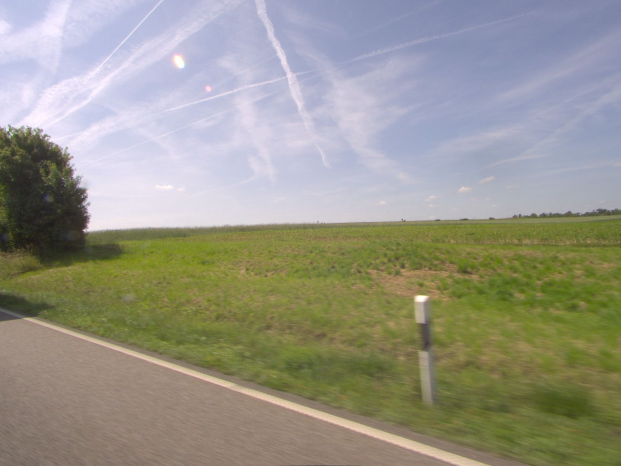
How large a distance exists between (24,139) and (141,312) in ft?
59.4

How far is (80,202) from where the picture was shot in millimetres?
20113

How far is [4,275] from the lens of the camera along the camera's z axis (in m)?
17.1

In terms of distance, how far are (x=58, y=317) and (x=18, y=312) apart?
1579 mm

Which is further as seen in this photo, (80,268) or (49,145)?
(49,145)

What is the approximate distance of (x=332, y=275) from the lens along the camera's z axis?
1329 cm

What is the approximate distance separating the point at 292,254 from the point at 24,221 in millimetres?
14132

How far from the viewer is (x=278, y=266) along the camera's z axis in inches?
615

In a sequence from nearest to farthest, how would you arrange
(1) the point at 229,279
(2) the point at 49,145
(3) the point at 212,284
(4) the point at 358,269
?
(3) the point at 212,284 → (1) the point at 229,279 → (4) the point at 358,269 → (2) the point at 49,145

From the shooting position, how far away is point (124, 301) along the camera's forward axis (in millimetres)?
9915

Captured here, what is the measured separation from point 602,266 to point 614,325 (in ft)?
29.0

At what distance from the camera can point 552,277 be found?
12.8 m

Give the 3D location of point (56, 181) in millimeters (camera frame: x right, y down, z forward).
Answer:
(-12595, -2454, 19337)

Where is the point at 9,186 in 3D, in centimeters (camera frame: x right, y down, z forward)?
(-1551, -231, 2010)

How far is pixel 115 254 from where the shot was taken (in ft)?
62.8

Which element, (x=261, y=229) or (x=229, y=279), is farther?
(x=261, y=229)

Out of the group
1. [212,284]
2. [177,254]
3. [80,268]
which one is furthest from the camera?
[177,254]

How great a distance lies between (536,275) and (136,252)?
58.4 feet

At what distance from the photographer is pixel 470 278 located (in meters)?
12.7

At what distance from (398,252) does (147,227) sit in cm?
3734

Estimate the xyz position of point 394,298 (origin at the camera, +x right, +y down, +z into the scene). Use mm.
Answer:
(2215, 1654, 9957)

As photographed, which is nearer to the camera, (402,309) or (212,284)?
(402,309)

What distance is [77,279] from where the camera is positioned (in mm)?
13771
